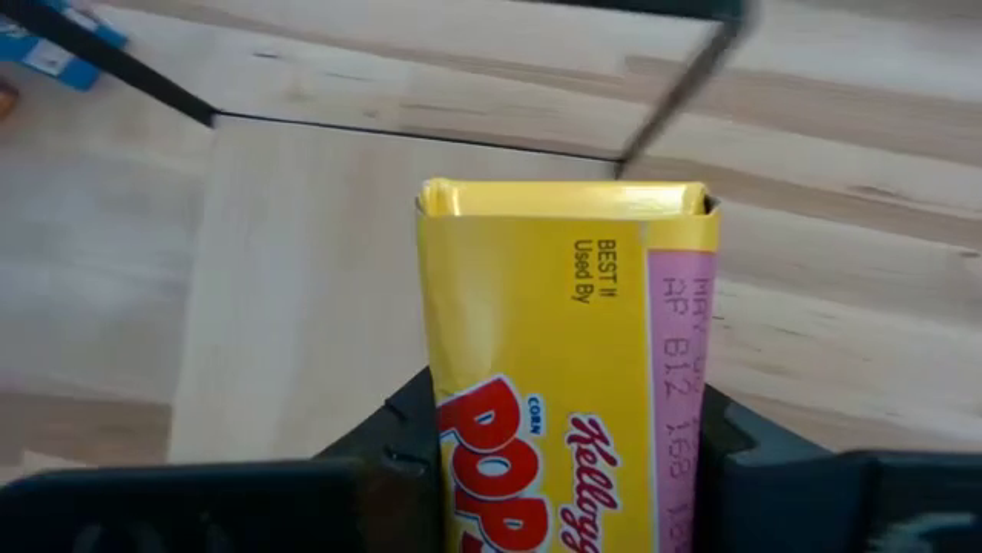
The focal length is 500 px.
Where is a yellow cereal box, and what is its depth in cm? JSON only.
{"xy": [568, 266], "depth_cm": 6.1}
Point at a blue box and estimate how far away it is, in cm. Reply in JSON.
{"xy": [36, 52], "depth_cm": 26.4}
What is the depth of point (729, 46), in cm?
28.3
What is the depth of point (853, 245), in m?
0.280
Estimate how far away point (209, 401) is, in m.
0.244
